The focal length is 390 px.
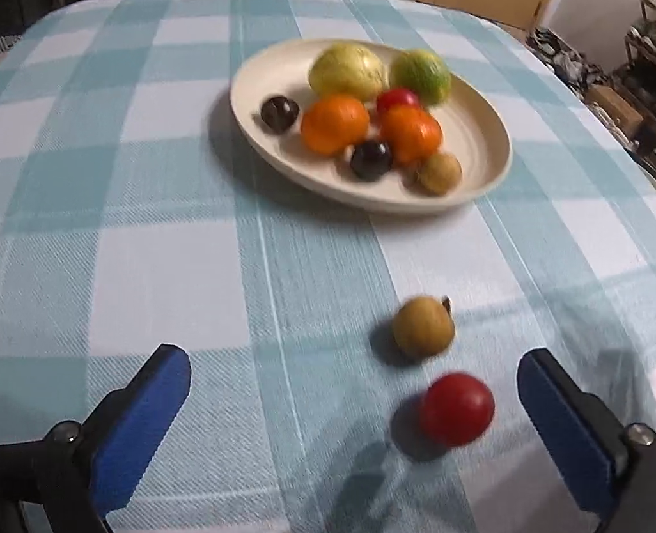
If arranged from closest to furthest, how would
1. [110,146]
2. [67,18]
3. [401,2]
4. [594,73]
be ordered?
[110,146] → [67,18] → [401,2] → [594,73]

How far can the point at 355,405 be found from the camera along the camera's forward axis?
0.186 metres

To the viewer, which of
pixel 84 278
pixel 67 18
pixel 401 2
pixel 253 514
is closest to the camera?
pixel 253 514

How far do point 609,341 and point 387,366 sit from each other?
174 millimetres

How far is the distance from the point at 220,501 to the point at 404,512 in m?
0.084

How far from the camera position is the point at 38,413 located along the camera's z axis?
0.150m

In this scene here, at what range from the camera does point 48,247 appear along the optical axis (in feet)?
0.667

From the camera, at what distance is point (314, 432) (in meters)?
0.176

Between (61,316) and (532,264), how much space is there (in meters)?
0.308

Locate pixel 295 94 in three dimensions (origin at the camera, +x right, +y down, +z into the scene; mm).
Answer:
(-30, -149, 318)

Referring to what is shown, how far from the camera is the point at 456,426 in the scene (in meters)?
0.157

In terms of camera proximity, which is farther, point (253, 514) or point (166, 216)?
point (166, 216)

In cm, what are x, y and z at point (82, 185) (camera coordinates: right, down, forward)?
(-17.5, -5.3, 23.4)

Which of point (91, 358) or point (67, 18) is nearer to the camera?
point (91, 358)

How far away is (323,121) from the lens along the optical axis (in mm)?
251

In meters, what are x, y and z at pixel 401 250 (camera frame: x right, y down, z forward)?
(0.046, -0.010, 0.246)

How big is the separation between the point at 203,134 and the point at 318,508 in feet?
0.857

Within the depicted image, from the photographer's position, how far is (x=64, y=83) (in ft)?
0.983

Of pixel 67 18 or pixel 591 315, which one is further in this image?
pixel 67 18

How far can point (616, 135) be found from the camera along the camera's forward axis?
1332mm

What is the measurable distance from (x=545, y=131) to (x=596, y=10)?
8.335 feet

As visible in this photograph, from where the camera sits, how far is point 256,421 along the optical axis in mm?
174

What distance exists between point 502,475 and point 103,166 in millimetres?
320
